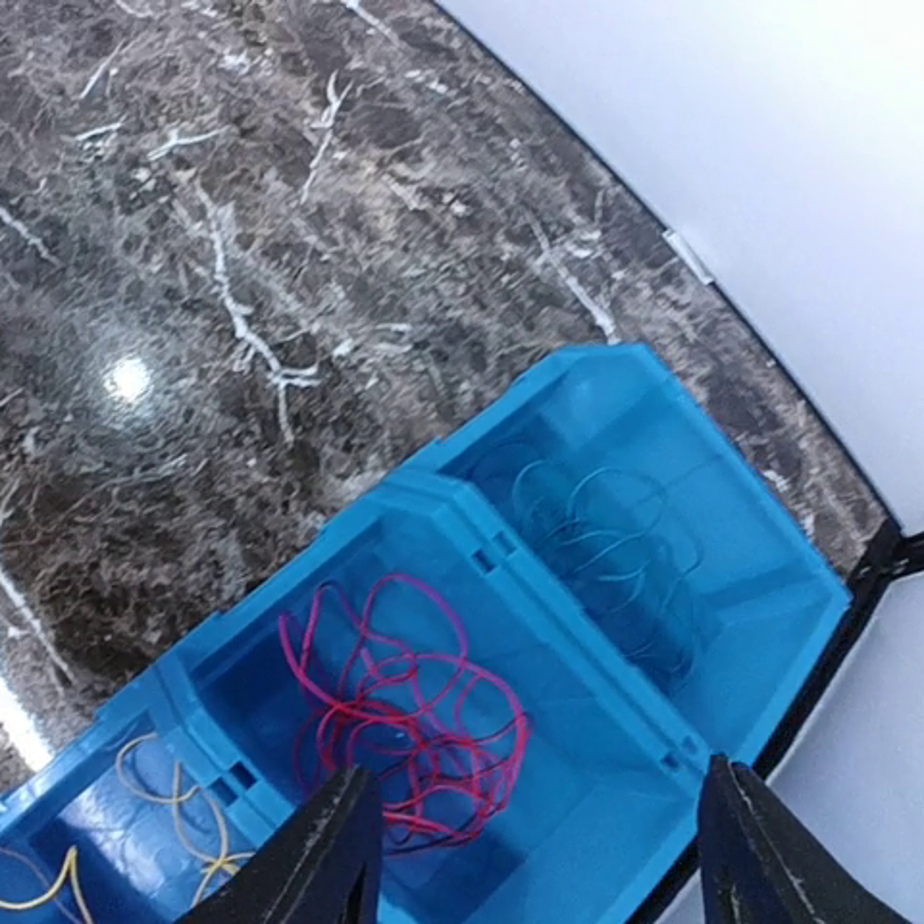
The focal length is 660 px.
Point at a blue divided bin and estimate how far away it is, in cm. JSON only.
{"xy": [597, 457], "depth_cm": 43.6}
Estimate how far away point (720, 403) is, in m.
0.54
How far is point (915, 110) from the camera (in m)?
0.39
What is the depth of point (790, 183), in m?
0.50
